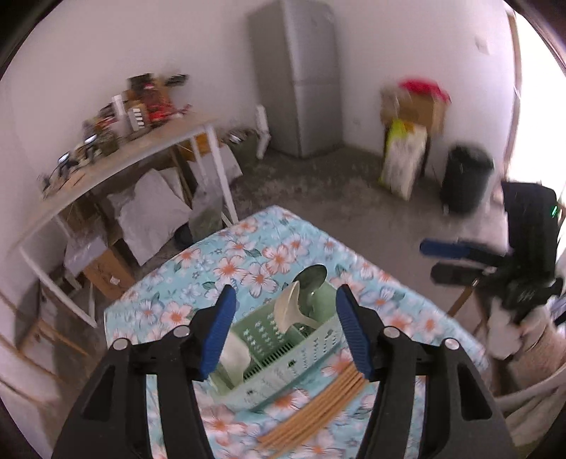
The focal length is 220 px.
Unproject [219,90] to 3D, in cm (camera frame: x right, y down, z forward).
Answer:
(-59.3, -136.7, 160.5)

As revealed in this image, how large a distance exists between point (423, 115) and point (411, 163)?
1.214 ft

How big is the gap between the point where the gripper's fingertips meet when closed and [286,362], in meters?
0.112

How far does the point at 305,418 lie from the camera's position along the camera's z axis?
228mm

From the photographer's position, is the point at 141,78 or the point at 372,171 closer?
the point at 141,78

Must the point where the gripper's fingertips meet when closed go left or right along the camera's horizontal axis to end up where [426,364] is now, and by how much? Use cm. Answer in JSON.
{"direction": "right", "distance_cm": 5.5}

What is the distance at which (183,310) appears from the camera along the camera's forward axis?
0.366 metres

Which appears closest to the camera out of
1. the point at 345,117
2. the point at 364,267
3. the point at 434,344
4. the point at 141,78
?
the point at 434,344

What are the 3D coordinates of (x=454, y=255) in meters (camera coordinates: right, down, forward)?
(0.181, 0.018, 0.179)

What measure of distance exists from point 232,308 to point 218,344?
26mm

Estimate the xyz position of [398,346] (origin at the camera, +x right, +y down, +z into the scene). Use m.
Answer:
(0.042, 0.040, 0.064)

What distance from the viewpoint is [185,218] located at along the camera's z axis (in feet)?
4.515

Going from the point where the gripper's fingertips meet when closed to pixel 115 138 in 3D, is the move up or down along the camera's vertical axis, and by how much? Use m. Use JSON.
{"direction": "up", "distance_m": 0.524}

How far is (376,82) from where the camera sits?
1.453m

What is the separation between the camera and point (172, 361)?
0.059 meters

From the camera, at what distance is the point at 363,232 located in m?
1.175

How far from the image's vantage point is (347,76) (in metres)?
1.618

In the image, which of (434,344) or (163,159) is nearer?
(434,344)

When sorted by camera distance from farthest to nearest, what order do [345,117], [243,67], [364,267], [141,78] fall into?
1. [345,117]
2. [243,67]
3. [141,78]
4. [364,267]

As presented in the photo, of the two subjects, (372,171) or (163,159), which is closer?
(163,159)

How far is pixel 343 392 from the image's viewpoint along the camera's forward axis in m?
0.251

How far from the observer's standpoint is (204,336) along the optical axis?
76 millimetres

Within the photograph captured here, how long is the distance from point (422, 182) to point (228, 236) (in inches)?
66.41

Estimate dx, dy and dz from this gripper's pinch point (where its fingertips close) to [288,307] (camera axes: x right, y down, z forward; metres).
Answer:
(0.005, 0.033, 0.073)

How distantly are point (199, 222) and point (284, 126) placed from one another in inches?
48.82

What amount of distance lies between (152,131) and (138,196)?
417 millimetres

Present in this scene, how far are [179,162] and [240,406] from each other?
5.114ft
